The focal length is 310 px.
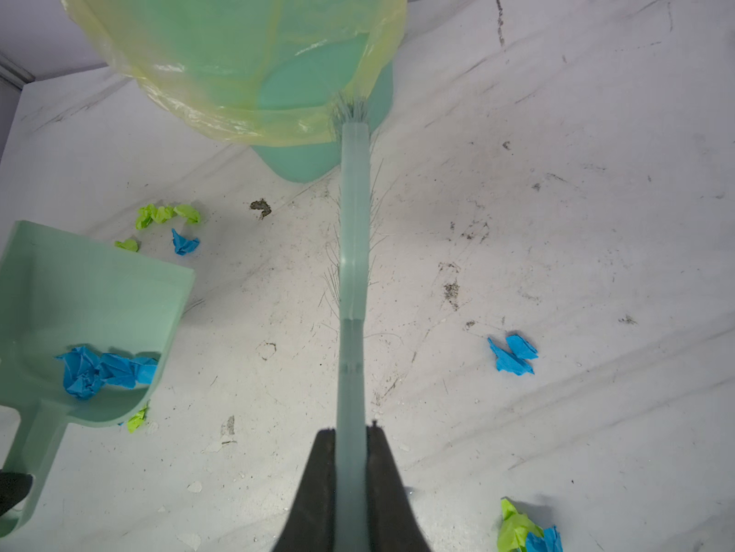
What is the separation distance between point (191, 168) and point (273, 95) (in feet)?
0.887

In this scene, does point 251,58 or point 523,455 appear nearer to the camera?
point 251,58

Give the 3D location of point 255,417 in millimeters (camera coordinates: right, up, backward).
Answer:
(-124, -146, -338)

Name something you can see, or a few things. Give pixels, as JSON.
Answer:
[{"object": "bin", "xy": [308, 158]}, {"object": "thin pale-green brush", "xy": [353, 239]}]

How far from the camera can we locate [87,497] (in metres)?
0.350

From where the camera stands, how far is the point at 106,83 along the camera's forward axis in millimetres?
497

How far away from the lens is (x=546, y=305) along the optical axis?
317 millimetres

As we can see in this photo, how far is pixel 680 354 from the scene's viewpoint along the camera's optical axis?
0.961 ft

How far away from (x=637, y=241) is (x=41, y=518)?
2.362 feet

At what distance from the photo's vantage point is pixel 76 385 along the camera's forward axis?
0.239 metres

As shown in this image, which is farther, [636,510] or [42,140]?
[42,140]

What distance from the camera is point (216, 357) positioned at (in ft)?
1.183

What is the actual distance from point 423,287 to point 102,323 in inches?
11.91

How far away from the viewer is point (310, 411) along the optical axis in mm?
330

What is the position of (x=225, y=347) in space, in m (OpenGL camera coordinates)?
(-0.170, -0.080, -0.361)

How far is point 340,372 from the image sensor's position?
92 mm

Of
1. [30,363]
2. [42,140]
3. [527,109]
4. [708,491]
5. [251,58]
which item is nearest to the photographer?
[251,58]
